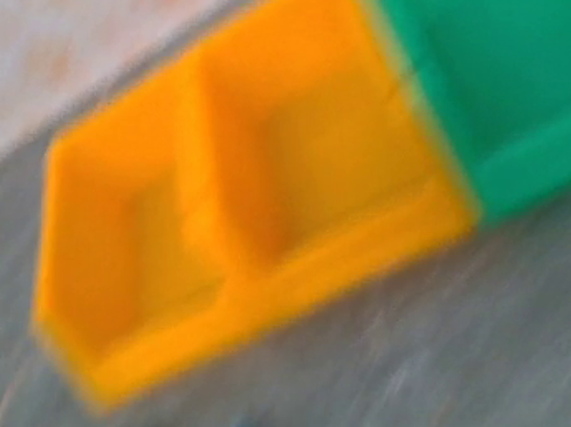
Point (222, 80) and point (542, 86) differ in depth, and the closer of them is point (542, 86).
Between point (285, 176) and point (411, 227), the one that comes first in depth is point (411, 227).
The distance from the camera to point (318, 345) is 13.7 inches.
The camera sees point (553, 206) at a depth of 12.2 inches.
